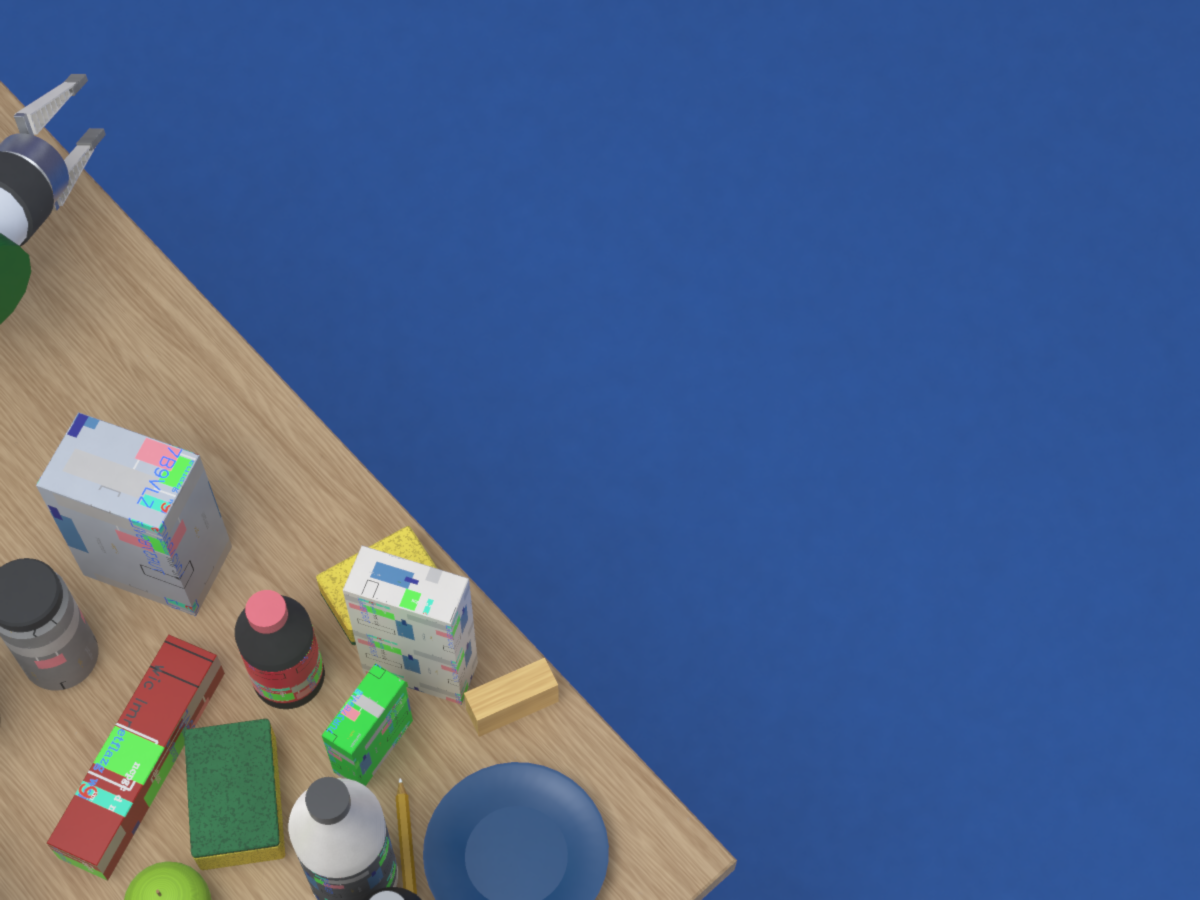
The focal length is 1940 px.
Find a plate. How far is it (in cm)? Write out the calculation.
Pixel: (516, 838)
Edge pixels: (426, 830), (605, 830)
Apparent span = 605 − 426 = 179 px
Real span ≈ 13.8 cm
Distance from the camera = focal length × real span ÷ apparent span = 1940 × 13.8 ÷ 179 = 149.6 cm
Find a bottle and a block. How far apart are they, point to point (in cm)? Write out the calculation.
Bottle: at (342, 840), depth ≈ 134.2 cm
Block: at (511, 697), depth ≈ 152.2 cm
Offset in the image plane ≈ 13.3 cm
Depth offset = 152.2 − 134.2 = 18.0 cm
Straight-line distance = √(offset in the image plane² + depth offset²) = √(13.3² + 18.0²) = 22.4 cm
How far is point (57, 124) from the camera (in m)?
2.824
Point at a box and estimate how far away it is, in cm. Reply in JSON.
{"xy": [368, 726], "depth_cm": 145.6}
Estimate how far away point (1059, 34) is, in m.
2.933
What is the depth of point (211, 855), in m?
1.460
